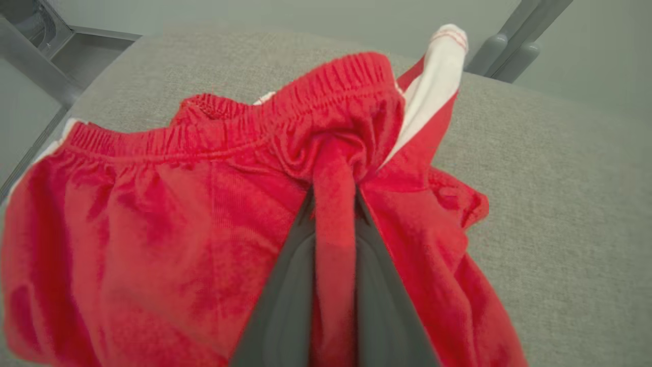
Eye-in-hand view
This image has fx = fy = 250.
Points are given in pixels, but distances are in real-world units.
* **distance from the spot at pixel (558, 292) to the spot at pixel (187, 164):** 21.1 centimeters
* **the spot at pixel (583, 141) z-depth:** 18.4 centimeters
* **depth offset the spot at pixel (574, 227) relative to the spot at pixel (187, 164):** 2.4 centimeters
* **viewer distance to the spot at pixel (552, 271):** 13.5 centimeters
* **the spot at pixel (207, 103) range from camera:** 13.7 centimeters
